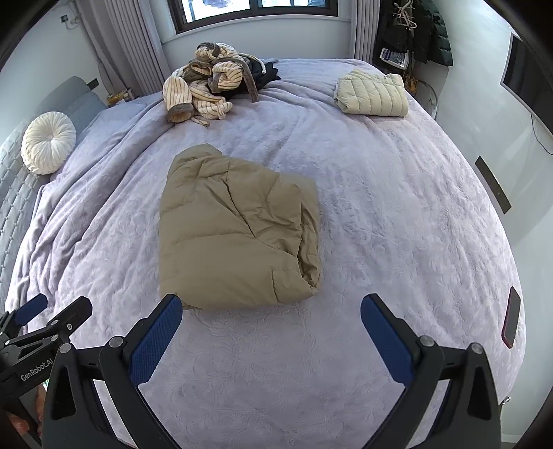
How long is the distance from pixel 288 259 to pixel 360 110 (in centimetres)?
60.6

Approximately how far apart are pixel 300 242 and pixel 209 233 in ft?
0.508

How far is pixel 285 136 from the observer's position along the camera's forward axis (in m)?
0.590

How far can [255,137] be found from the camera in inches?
23.72

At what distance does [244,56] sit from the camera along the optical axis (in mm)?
785

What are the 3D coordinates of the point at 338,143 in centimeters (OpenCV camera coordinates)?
(19.5, -26.3, 55.3)

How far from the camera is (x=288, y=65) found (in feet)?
3.010

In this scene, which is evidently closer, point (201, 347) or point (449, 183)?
point (201, 347)

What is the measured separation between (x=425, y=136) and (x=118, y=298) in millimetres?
1048

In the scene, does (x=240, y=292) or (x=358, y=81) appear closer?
(x=240, y=292)

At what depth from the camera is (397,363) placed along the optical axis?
6.5cm

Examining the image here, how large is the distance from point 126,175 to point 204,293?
1.971ft

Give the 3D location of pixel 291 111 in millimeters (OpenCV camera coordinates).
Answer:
(72, -437, 660)

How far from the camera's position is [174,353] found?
1.091 feet

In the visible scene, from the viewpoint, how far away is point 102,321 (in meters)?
0.366

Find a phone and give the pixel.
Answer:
(511, 318)

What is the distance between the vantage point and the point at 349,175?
19.31 inches

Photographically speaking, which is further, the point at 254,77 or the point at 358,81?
the point at 254,77
